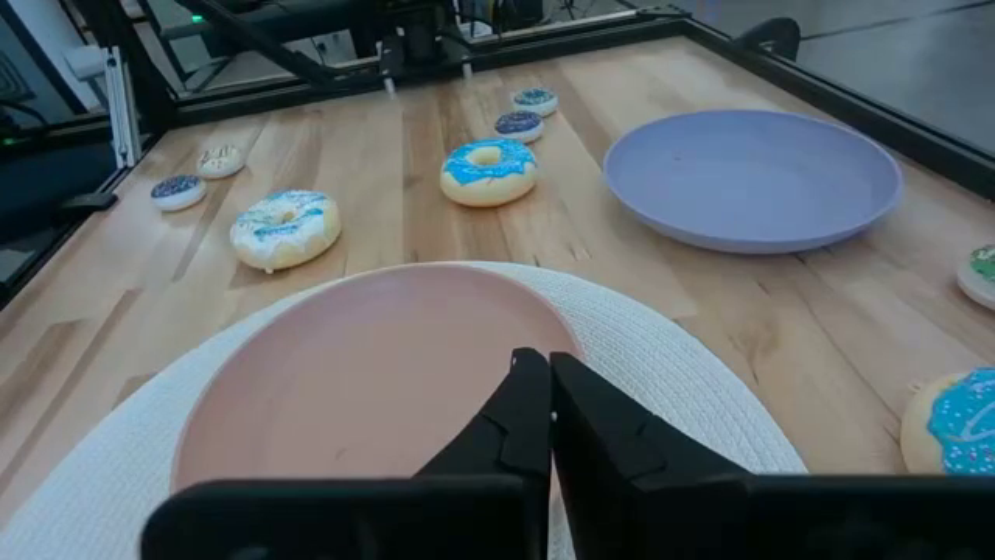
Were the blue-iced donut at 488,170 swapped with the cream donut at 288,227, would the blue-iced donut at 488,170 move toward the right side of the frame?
no

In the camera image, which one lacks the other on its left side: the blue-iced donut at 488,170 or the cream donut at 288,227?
the cream donut

